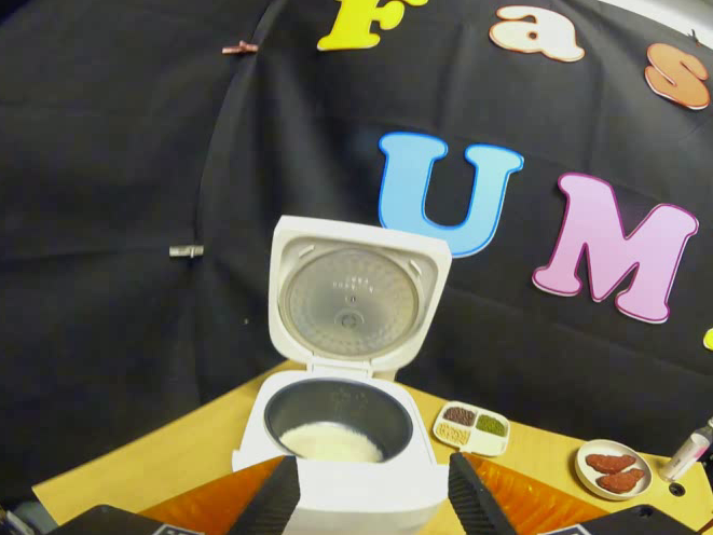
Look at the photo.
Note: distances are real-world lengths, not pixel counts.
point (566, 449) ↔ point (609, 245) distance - 521mm
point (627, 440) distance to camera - 583mm
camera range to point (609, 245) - 605mm
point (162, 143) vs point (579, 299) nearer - point (579, 299)
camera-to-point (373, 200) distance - 840mm
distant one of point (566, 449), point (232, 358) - point (232, 358)
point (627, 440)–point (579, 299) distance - 482mm
